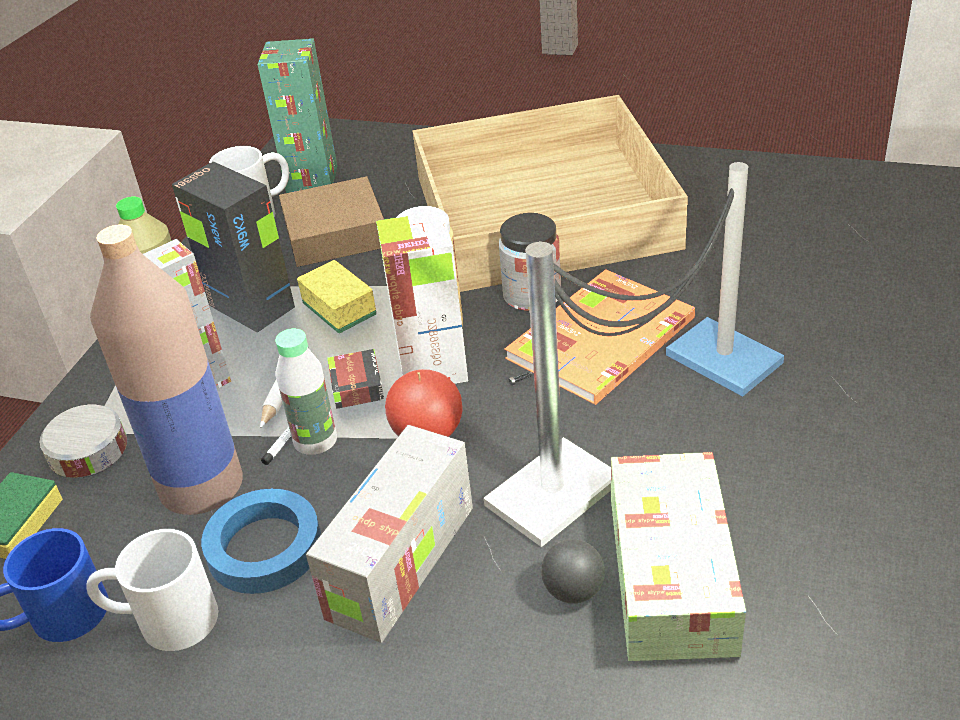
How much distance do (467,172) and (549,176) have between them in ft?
0.390

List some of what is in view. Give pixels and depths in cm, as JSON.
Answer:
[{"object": "book", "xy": [605, 356], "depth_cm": 125.1}, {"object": "can", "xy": [83, 441], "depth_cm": 118.1}]

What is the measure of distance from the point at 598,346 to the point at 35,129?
1.754 metres

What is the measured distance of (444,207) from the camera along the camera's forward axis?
1.536 meters

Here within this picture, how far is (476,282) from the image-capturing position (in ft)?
4.546

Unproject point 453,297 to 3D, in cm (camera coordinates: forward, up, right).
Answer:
(118.1, 6.6, -2.8)

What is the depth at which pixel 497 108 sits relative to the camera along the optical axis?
3.408 metres

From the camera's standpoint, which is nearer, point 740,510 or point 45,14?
point 740,510

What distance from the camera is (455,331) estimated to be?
121.0 cm

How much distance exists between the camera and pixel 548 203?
59.92 inches

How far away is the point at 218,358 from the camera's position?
4.143ft

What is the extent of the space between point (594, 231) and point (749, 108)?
82.51 inches

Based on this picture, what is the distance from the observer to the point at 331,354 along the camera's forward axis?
1.315 meters

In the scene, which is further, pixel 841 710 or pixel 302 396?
pixel 302 396

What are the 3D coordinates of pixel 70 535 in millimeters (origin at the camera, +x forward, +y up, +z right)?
(1030, -161, -376)

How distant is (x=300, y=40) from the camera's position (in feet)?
4.987

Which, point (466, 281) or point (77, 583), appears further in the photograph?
point (466, 281)

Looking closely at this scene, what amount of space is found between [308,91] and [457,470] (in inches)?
26.55
